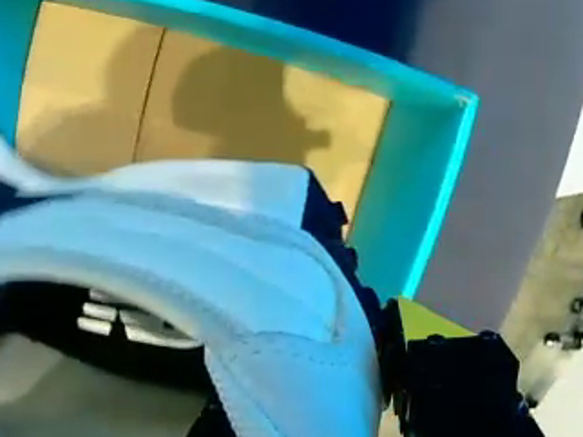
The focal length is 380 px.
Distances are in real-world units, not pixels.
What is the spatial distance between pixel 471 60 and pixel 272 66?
0.19m

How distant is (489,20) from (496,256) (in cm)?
26.2

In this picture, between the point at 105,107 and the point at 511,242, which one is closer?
the point at 105,107

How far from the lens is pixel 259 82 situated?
1.020 ft

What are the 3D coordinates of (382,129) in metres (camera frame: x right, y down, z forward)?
(0.081, -0.079, 0.327)

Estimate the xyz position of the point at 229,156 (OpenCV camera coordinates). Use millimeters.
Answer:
(-56, -52, 332)

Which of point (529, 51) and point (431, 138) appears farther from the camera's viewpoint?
point (529, 51)

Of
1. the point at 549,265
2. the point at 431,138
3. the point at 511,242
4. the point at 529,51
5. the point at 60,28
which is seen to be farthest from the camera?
the point at 549,265

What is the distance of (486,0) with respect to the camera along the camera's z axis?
293 mm

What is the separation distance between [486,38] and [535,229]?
0.23 metres

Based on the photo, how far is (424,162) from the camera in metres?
0.24

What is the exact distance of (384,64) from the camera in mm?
183

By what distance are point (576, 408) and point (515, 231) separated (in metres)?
1.71

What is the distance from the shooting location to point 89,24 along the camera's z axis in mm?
282

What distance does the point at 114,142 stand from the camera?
322mm

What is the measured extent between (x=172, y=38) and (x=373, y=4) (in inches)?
7.11

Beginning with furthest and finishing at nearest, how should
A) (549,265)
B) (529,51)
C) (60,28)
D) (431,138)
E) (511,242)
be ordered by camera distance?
(549,265) → (511,242) → (529,51) → (60,28) → (431,138)

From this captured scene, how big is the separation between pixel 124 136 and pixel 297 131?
160 millimetres

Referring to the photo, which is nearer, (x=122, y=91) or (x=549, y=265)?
(x=122, y=91)

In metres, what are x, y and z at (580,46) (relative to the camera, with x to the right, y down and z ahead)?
(0.325, -0.187, 0.311)

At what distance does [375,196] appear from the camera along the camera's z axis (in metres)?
0.32

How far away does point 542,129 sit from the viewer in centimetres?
34.4

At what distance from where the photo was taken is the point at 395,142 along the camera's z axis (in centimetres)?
29.4
